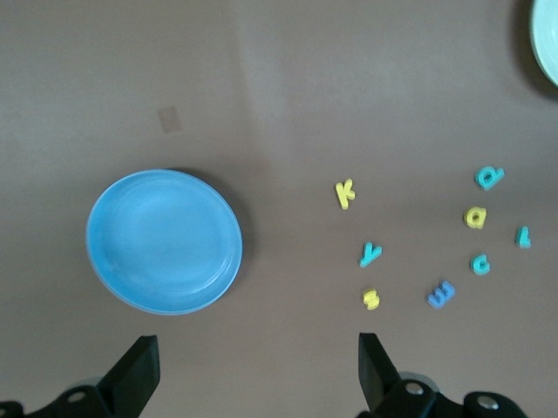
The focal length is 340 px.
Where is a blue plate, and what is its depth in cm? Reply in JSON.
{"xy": [166, 239], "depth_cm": 45.0}
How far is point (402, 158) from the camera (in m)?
0.436
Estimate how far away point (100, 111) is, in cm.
41.0
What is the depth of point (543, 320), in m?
0.504
